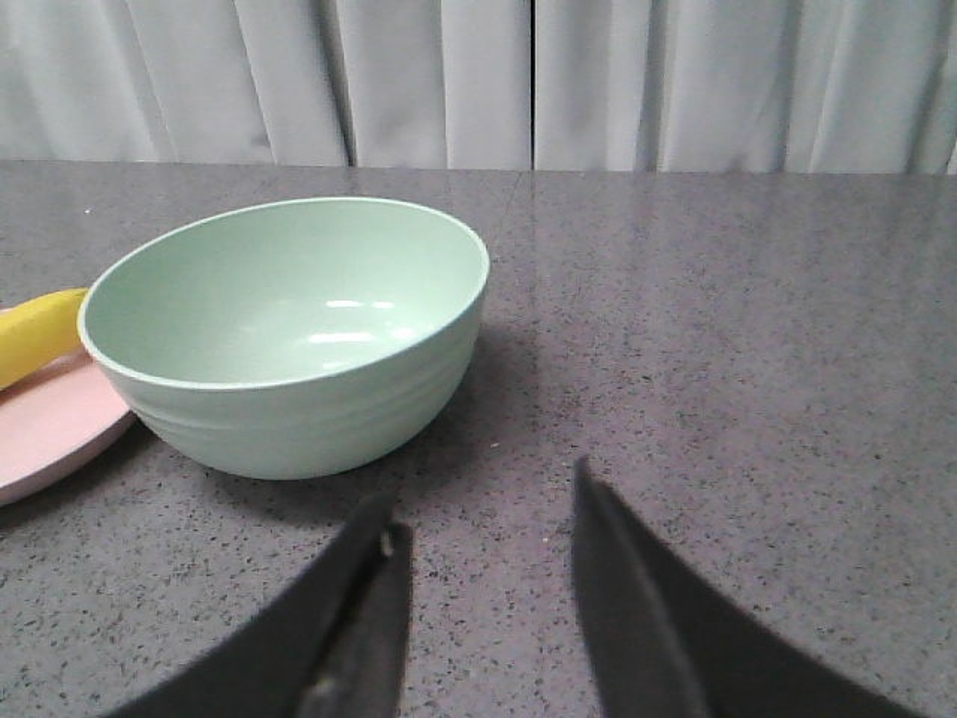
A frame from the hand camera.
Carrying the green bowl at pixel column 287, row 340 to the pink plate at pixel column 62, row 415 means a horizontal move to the left in the frame.
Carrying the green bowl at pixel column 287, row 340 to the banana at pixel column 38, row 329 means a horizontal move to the left in the frame.
